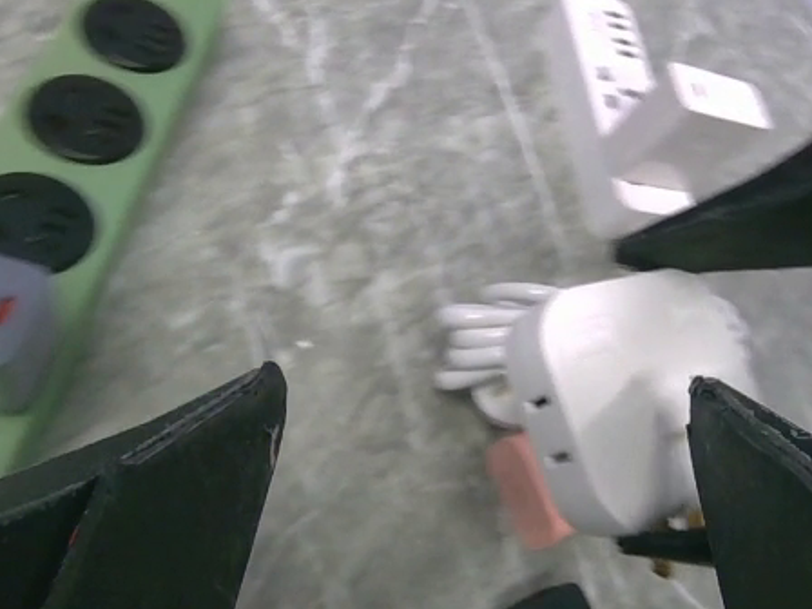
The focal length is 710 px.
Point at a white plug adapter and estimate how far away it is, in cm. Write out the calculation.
Position in the image: (606, 359)
Endpoints: (602, 283), (681, 511)
Span in pixels = sqrt((681 - 602)**2 + (511 - 283)**2) = 241 px
True span ~ 5.4 cm
Distance from the camera = focal length * true span / span in pixels = 710 * 5.4 / 241 = 15.9 cm
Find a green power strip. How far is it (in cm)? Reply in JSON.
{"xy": [69, 129], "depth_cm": 23.2}
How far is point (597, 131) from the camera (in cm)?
36.9
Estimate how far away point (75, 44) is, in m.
0.248
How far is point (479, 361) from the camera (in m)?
0.262
